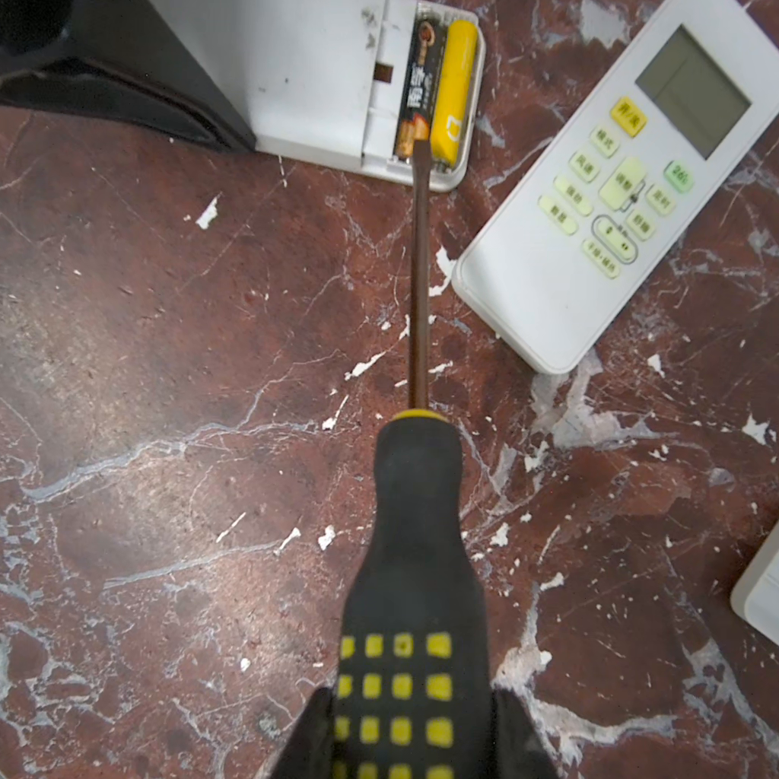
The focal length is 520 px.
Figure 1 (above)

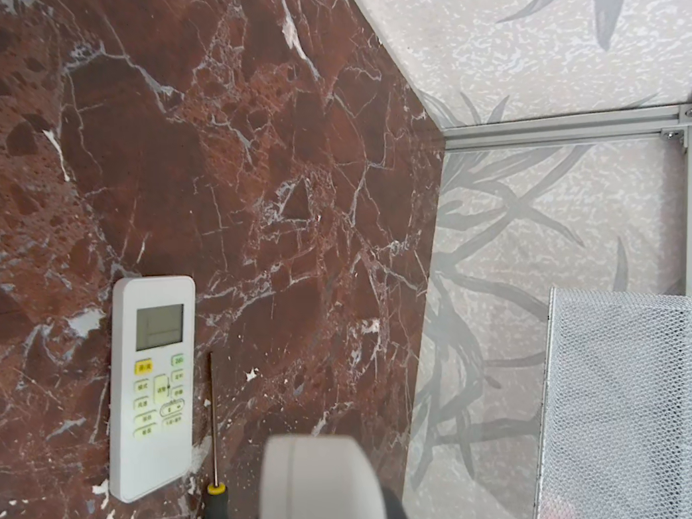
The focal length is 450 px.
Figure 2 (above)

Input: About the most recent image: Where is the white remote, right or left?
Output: Left.
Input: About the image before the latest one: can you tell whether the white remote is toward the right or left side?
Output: Right.
